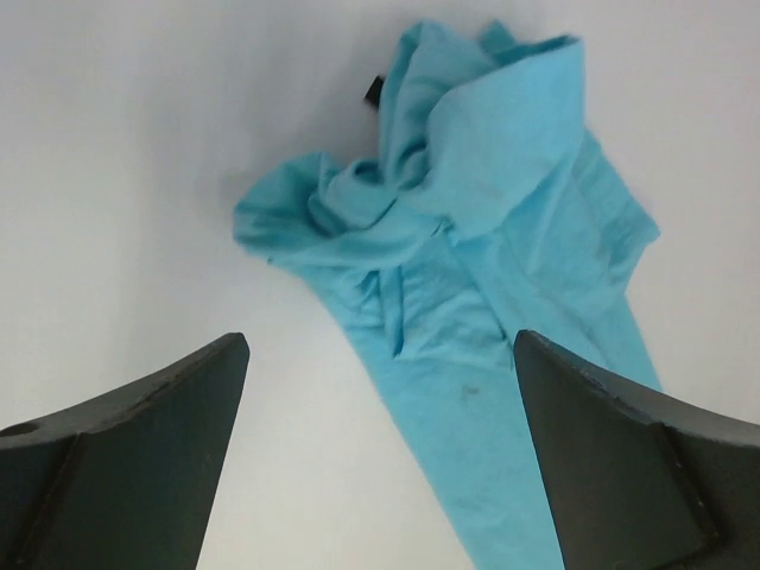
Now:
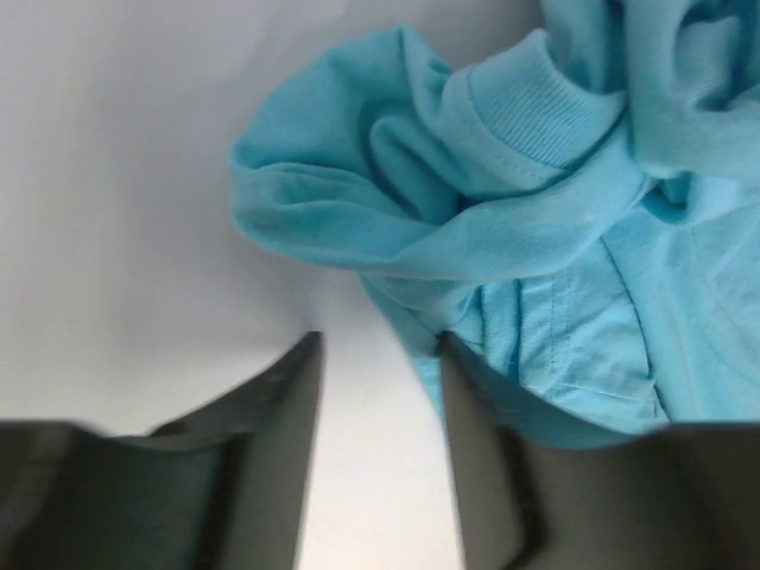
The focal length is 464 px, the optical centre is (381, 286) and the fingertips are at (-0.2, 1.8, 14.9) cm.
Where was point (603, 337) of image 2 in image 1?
[462, 312]
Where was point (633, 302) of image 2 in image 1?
[479, 290]
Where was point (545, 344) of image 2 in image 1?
[419, 314]
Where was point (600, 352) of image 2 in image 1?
[460, 321]
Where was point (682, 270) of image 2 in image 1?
[509, 270]
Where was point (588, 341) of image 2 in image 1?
[450, 314]
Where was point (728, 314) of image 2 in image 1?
[551, 296]
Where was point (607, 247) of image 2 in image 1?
[457, 257]
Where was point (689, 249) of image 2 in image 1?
[509, 257]
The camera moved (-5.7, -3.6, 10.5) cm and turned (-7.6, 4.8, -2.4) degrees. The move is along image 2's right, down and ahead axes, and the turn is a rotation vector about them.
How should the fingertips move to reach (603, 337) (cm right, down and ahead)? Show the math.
Match in image 1: (462, 312)
Lens distortion: small
Corrected for the turn = (462, 312) rotated by (7.6, -4.8, 2.4) degrees = (423, 253)
Shift in x = 423 - 603 = -180 px
Pixels from centre = 423 - 381 = 42 px
Depth = (focal length * move right - pixels from centre * move ahead) / shift = (464 * (-5.7) - 42 * 10.5) / (-180) = (-2644.8 - 441) / (-180) = -3085.8 / (-180) = 17.1 cm
Right of the camera = (x - centre x) * depth / focal length = (603 - 381) * 17.1 / 464 = 8.2 cm
Down from the camera = (y - centre y) * depth / focal length = (337 - 286) * 17.1 / 464 = 1.9 cm
From the fingertips = (right, down, depth) - fingertips = (8.2, 1.9, 17.1) - (-0.2, 1.8, 14.9) = (8.4, 0.1, 2.2) cm
Would the fingertips close on that exact spot? no
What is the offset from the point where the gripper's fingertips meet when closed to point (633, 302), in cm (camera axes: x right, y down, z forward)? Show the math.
Match in image 1: (479, 290)
Lens distortion: small
Corrected for the turn = (479, 290) rotated by (7.6, -4.8, 2.4) degrees = (441, 232)
Shift in x = 441 - 633 = -192 px
Pixels from centre = 441 - 381 = 60 px
Depth = (focal length * move right - pixels from centre * move ahead) / shift = (464 * (-5.7) - 60 * 10.5) / (-192) = (-2644.8 - 630) / (-192) = -3274.8 / (-192) = 17.1 cm
Right of the camera ~ 9.5 cm
Down from the camera ~ 0.6 cm
From the fingertips = (right, down, depth) - fingertips = (9.5, 0.6, 17.1) - (-0.2, 1.8, 14.9) = (9.7, -1.2, 2.2) cm
Would the fingertips close on that exact spot? no
